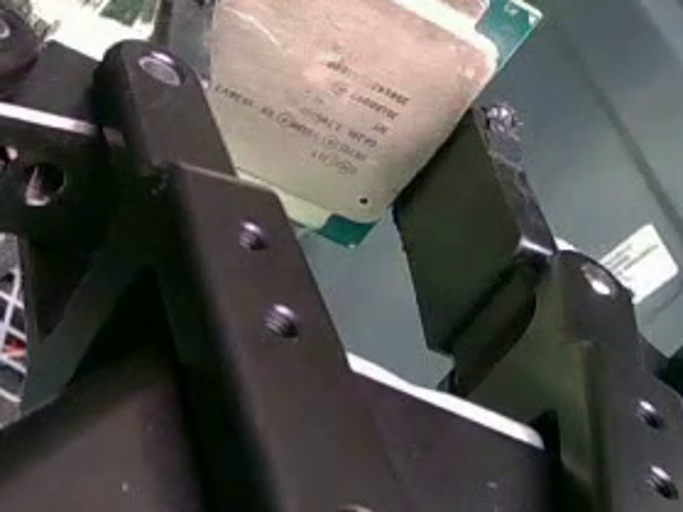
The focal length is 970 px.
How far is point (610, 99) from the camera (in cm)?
24.0
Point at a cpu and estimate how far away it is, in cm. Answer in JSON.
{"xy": [346, 67], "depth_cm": 14.7}
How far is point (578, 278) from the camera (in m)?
0.123
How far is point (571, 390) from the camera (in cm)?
9.9
